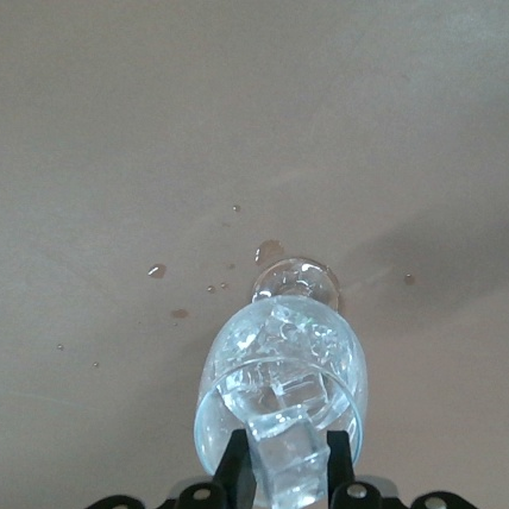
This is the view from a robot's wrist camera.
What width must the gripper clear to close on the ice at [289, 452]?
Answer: ~2.4 cm
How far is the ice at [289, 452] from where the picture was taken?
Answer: ~14.3 cm
